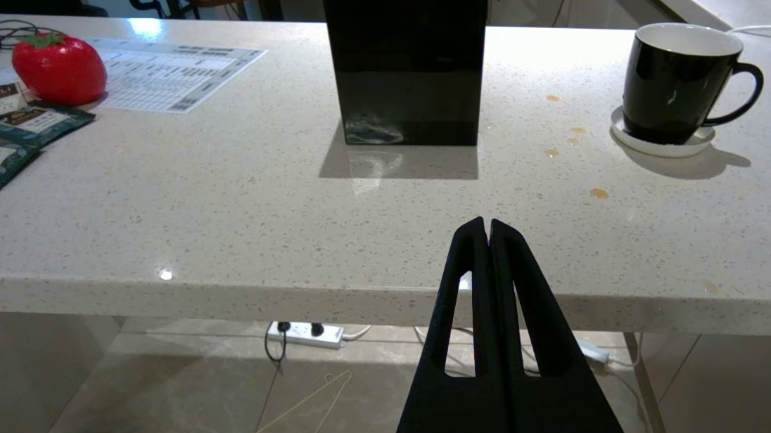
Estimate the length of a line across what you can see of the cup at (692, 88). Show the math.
True size ≈ 11.0 cm
Endpoints: (684, 142), (703, 27)
Size in pixels = √((703 − 684)² + (142 − 27)²) = 117 px
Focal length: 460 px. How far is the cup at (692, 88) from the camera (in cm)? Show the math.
Depth = focal length × true size / size in pixels = 460 × 11.0 / 117 = 43.2 cm
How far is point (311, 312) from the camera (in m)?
0.334
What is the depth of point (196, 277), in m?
0.327
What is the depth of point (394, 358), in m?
1.313
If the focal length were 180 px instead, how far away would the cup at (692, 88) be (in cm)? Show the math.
Depth = focal length × true size / size in pixels = 180 × 11.0 / 117 = 16.9 cm
